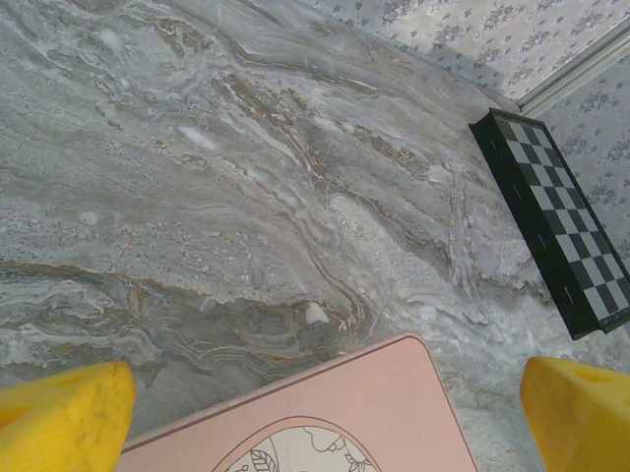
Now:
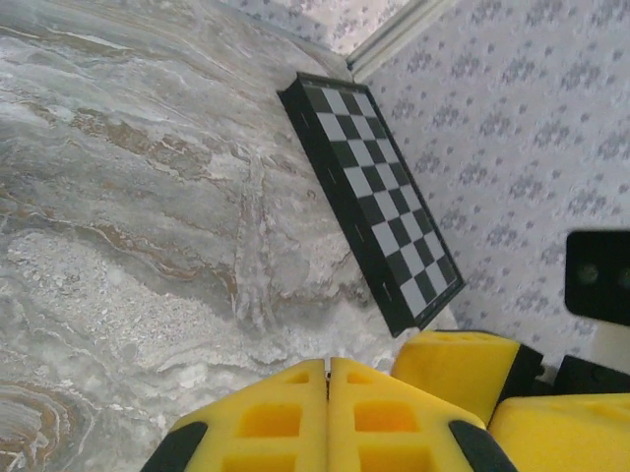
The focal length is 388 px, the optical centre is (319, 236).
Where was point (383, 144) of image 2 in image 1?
[560, 171]
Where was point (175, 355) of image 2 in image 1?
[417, 295]
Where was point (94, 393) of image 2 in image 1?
[375, 302]
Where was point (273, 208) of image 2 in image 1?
[472, 210]
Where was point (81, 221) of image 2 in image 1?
[362, 194]
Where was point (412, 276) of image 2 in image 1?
[594, 286]
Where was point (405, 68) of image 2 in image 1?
[577, 108]
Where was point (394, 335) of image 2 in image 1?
[574, 338]
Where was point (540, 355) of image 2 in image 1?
out of view
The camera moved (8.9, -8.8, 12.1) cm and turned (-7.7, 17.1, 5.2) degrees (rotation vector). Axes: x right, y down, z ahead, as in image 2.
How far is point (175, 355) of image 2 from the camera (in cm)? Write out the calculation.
Match in image 1: (417, 295)
Lens distortion: small
Corrected for the turn = (417, 295) rotated by (7.7, -17.1, -5.2) degrees = (301, 238)
Disparity in x = 301 − 175 = 126 px
Pixels from centre = 301 − 319 = -18 px
Depth = (focal length × move right − pixels from centre × move ahead) ÷ disparity = (388 × 8.9 − (-18) × 12.1) ÷ 126 = (3453.2 − (-217.8)) ÷ 126 = 3671 ÷ 126 = 29.1 cm
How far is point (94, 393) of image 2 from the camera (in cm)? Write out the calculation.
Match in image 1: (375, 302)
Lens distortion: small
Corrected for the turn = (375, 302) rotated by (7.7, -17.1, -5.2) degrees = (262, 249)
Disparity in x = 262 − 94 = 168 px
Pixels from centre = 262 − 319 = -57 px
Depth = (focal length × move right − pixels from centre × move ahead) ÷ disparity = (388 × 8.9 − (-57) × 12.1) ÷ 168 = (3453.2 − (-689.7)) ÷ 168 = 4142.9 ÷ 168 = 24.7 cm
